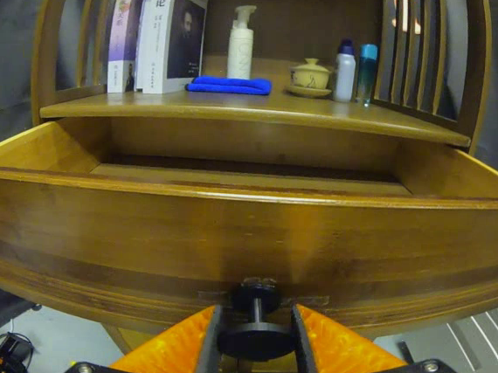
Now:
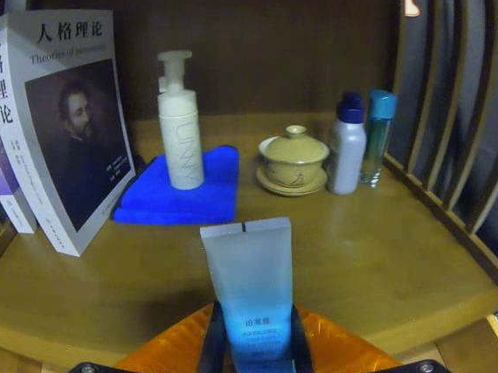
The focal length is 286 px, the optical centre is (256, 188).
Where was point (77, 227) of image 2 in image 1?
[167, 79]
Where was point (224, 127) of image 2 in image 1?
[264, 66]
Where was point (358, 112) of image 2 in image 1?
[351, 49]
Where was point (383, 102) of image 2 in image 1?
[368, 48]
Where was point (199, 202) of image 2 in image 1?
[248, 83]
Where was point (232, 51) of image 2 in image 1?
[276, 21]
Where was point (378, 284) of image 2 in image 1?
[361, 114]
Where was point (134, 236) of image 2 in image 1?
[202, 93]
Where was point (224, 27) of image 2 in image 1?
[273, 6]
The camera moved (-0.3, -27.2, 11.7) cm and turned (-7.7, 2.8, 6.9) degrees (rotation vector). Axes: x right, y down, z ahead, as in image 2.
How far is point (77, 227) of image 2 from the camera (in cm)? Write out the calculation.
In image 1: (167, 79)
Lens distortion: too large to triangulate
Depth by eye ≈ 24.3 cm
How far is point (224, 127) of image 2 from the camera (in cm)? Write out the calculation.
In image 1: (264, 66)
Lens distortion: too large to triangulate
Depth by eye ≈ 41.3 cm
